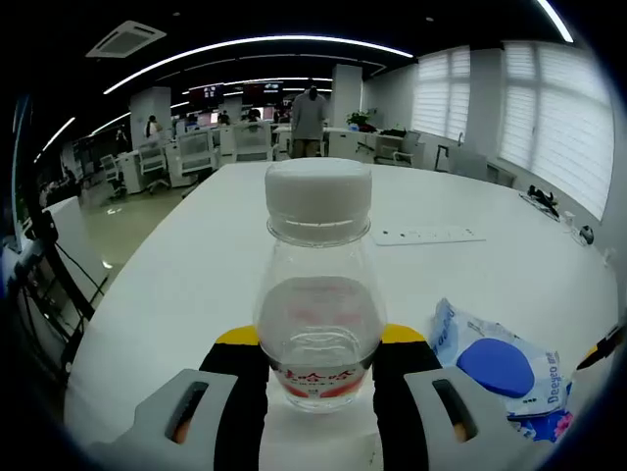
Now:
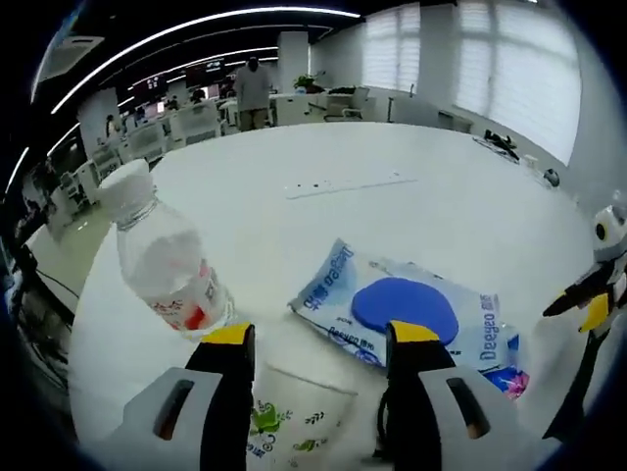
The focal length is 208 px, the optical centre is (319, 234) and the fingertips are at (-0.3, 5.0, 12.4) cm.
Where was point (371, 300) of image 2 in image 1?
[474, 360]
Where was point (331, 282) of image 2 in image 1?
[442, 342]
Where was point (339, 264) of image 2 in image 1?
[447, 324]
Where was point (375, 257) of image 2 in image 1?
[470, 317]
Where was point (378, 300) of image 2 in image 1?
[479, 360]
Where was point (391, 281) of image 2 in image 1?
[485, 341]
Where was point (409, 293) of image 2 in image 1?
[499, 353]
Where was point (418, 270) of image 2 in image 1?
[503, 330]
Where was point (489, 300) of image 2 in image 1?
[552, 356]
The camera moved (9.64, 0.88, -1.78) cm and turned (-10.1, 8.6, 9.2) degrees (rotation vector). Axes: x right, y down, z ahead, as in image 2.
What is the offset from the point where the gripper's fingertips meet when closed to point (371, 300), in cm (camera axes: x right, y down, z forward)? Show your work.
In image 1: (474, 360)
Lens distortion: too large to triangulate
Estimated depth ~ 19.3 cm
Right of the camera ~ 5.1 cm
Down from the camera ~ 6.5 cm
Offset = (right, down, depth) - fingertips = (5.1, 6.5, 19.3) - (-0.3, 5.0, 12.4) = (5.4, 1.5, 6.9) cm
Is that point where the fingertips would close? no
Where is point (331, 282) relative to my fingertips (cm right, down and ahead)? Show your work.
In image 1: (442, 342)
Lens distortion: too large to triangulate
Estimated depth ~ 21.0 cm
Right of the camera = (x - centre x) * depth / focal length = (331 - 319) * 21.0 / 208 = 1.2 cm
Down from the camera = (y - centre y) * depth / focal length = (282 - 234) * 21.0 / 208 = 4.8 cm
Offset = (right, down, depth) - fingertips = (1.2, 4.8, 21.0) - (-0.3, 5.0, 12.4) = (1.5, -0.2, 8.6) cm
Is that point where the fingertips would close? no
